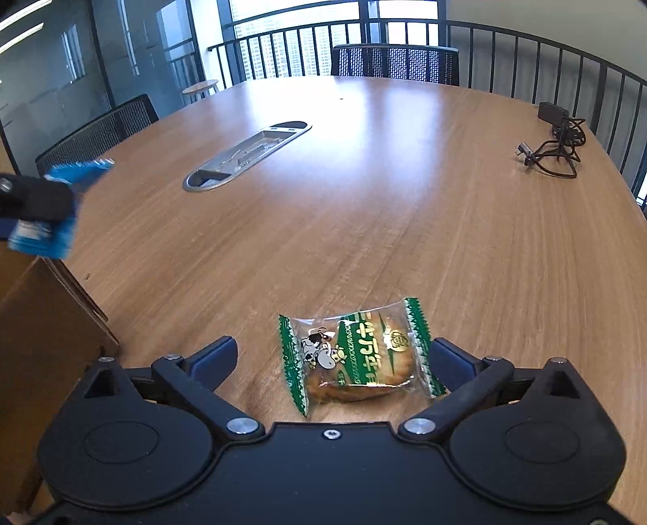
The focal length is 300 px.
Tell me the distance from the viewpoint to the spot at pixel (110,133). Use inches. Tell me briefly. 27.8in, roughly.
What distance is the spot at pixel (458,162) from the camera at (inches)? Tell me briefly. 13.3in.
What distance is the spot at pixel (313,208) from the camera at (inches)? Tell me briefly. It's 11.2in away.
How far from the spot at pixel (540,108) is the spot at pixel (274,11) (inches)? Tell me briefly. About 81.1in apart.
For my depth test, please say which of the spot at pixel (273,91) and the spot at pixel (274,11) is the farther object. Tell me briefly. The spot at pixel (274,11) is deeper.
